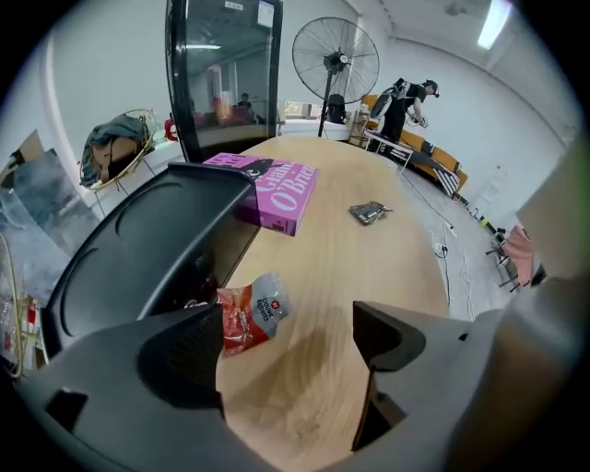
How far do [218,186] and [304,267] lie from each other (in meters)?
0.123

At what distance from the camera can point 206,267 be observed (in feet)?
0.311

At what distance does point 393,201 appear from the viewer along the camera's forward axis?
274mm

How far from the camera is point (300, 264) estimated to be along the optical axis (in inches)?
6.12

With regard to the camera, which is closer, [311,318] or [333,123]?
[311,318]

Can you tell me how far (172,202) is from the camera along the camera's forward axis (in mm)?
104

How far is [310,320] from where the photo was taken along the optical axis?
0.118 metres

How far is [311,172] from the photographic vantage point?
0.240 metres

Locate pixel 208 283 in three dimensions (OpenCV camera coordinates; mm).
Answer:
(-69, 39, 102)

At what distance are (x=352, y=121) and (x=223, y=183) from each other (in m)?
2.955

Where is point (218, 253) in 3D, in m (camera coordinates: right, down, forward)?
(-0.061, 0.014, 0.107)

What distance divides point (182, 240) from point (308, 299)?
0.120m

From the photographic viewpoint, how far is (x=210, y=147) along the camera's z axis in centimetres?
36.8

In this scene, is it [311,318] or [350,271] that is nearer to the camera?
[311,318]

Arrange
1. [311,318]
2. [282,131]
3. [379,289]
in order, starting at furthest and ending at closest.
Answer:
1. [282,131]
2. [379,289]
3. [311,318]

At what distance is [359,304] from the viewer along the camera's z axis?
96mm

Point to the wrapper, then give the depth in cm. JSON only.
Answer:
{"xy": [252, 310], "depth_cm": 11.1}

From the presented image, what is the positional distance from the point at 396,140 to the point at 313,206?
200.7cm
